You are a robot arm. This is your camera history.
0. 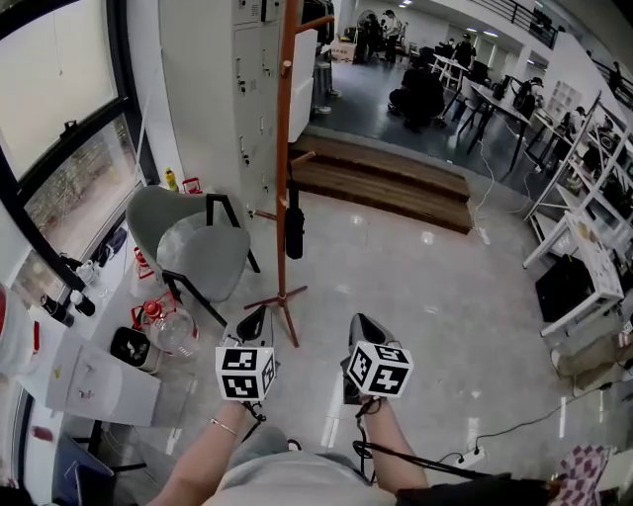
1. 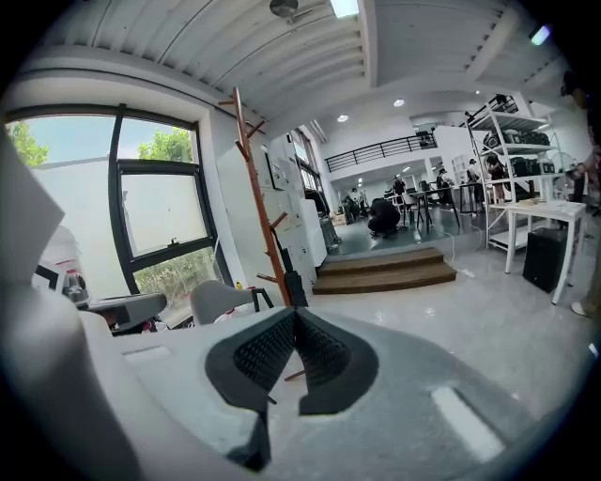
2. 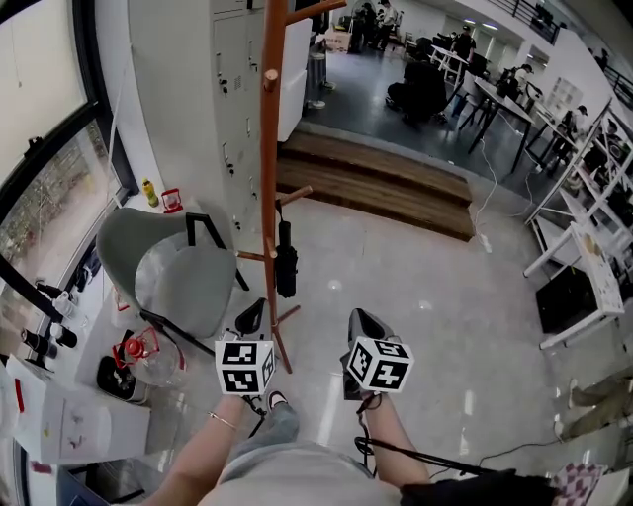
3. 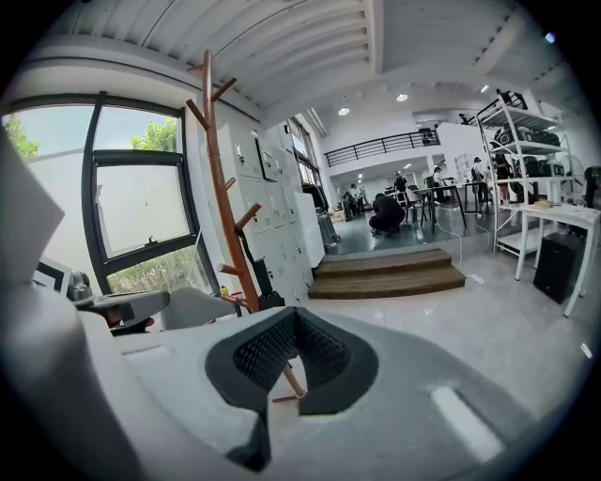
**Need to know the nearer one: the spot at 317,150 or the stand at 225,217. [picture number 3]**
Going with the stand at 225,217.

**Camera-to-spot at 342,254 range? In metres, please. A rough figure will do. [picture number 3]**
2.1 m or so.

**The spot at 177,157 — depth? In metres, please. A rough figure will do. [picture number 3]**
About 1.1 m from the camera.

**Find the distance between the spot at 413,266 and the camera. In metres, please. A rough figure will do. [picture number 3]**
Its depth is about 1.4 m.

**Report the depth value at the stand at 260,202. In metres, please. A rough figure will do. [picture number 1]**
The camera is 0.5 m from the stand at 260,202.

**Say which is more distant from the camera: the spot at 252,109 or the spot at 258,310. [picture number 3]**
The spot at 252,109 is further away.

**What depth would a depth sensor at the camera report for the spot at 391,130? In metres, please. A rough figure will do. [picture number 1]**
It's 4.1 m away.

